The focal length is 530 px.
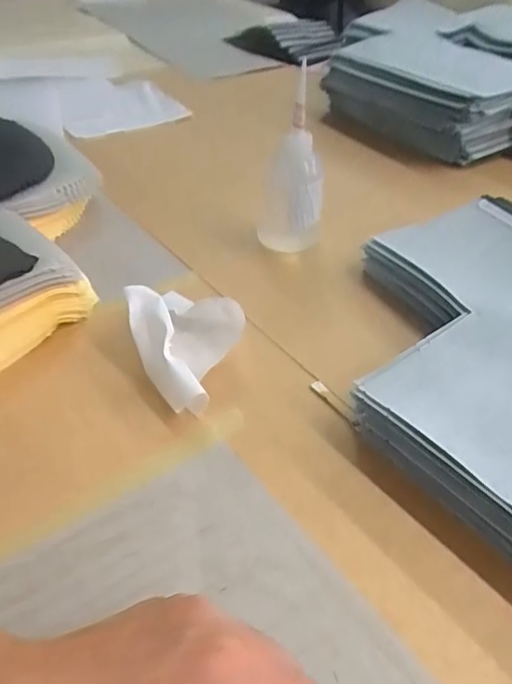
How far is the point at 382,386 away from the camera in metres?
0.368

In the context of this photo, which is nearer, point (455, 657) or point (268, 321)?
point (455, 657)

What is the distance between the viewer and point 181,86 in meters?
1.010

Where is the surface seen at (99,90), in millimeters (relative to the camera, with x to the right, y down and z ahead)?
(-265, -424, 896)

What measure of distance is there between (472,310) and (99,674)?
0.370 metres

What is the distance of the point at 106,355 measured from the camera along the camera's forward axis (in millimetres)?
425

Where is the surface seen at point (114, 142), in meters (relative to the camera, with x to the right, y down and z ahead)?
(-0.211, -0.298, 0.792)

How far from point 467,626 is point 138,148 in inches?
30.23

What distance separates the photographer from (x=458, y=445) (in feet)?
1.084

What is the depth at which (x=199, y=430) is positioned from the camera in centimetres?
38.0

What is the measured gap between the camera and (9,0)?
1114mm

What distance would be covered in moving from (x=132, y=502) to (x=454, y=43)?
0.895m

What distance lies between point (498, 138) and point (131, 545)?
701mm

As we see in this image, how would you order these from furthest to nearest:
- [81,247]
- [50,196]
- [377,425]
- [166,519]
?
1. [81,247]
2. [50,196]
3. [377,425]
4. [166,519]

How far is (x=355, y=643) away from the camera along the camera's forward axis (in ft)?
0.929

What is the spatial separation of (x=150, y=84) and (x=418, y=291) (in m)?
0.701

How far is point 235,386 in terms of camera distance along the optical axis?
412 millimetres

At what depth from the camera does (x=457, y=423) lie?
34.3 centimetres

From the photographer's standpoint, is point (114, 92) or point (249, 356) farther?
point (114, 92)

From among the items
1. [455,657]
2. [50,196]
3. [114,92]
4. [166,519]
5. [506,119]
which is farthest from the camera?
[114,92]

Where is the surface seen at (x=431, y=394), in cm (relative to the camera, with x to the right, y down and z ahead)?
(12.0, 3.6, 36.2)

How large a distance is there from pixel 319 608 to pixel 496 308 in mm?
278

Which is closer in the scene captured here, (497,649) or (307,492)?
(497,649)
